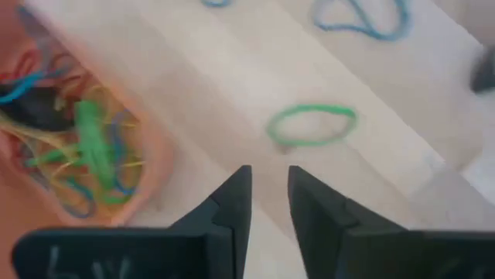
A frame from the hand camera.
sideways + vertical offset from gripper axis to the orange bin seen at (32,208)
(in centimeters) left: 19.0, down: 7.3
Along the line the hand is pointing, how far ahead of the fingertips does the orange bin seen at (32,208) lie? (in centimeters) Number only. 7.8
